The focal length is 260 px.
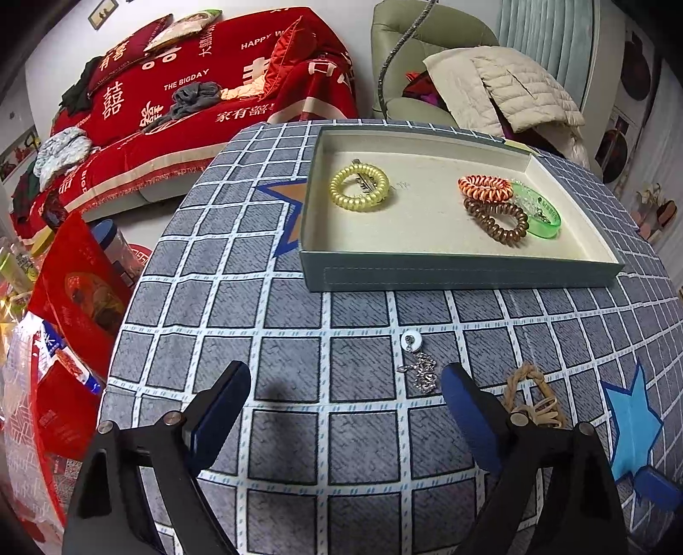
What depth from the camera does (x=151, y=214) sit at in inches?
42.92

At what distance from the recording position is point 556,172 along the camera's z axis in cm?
30.9

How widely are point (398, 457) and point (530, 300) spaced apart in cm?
14.1

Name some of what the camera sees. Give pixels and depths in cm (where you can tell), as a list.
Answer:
- white ring (411, 341)
- grey tray (460, 273): 14.8 cm
- beige jacket (503, 86)
- orange coil (484, 188)
- braided rope bracelet (529, 397)
- yellow coil tie (358, 186)

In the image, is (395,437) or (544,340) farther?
(544,340)

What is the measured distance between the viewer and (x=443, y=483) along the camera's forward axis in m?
0.10

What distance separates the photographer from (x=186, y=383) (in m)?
0.12

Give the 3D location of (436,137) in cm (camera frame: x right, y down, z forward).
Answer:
(10.9, -18.4, 26.0)

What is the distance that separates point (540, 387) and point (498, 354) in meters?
0.04

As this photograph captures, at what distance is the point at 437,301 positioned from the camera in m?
0.16

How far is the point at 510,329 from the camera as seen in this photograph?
14.4 cm

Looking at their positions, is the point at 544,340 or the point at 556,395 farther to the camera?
the point at 544,340

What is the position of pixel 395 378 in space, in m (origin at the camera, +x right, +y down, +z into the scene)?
(0.026, 0.045, 0.130)

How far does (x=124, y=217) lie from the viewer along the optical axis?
1097 millimetres

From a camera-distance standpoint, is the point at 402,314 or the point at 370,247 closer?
the point at 402,314

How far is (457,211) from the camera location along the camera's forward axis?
0.685 ft

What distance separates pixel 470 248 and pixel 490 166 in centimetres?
19.0

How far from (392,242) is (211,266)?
0.13 m
